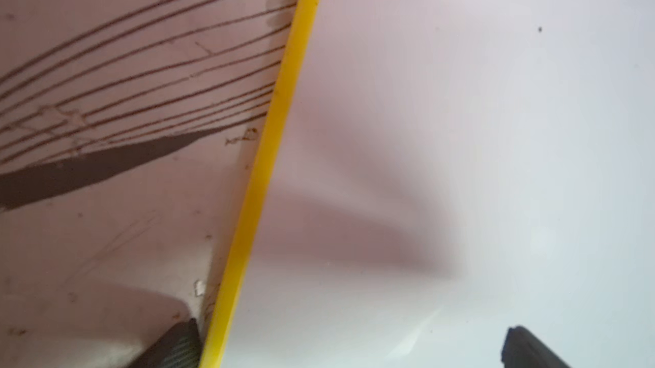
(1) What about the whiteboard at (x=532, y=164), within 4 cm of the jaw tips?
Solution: No.
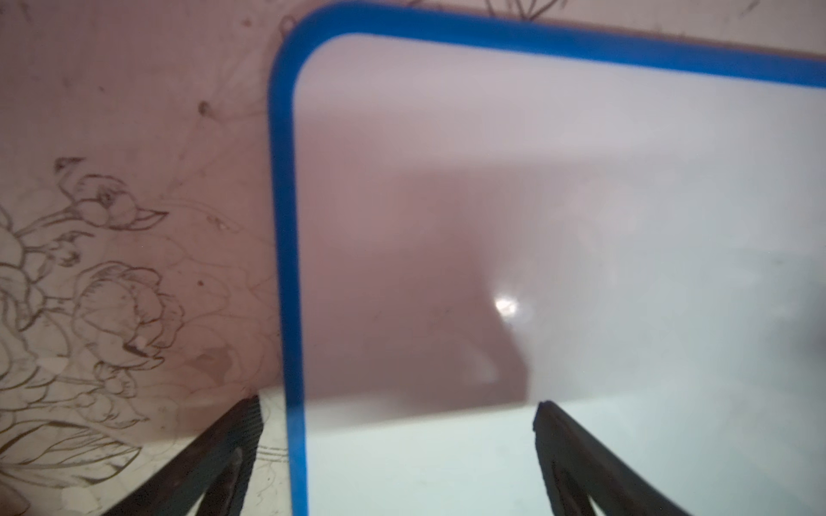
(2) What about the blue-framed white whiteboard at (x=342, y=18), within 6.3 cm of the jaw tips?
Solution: No.
